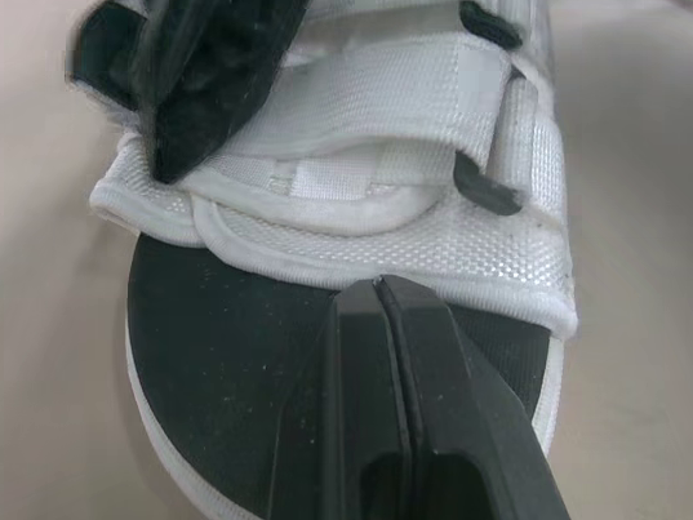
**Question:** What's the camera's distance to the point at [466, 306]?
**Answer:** approximately 9.4 centimetres

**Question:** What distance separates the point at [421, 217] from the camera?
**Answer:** approximately 10.3 centimetres

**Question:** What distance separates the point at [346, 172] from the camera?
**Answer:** approximately 10.7 centimetres

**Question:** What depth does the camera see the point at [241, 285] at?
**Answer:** approximately 10.5 centimetres

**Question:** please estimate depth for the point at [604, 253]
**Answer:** approximately 11.2 centimetres

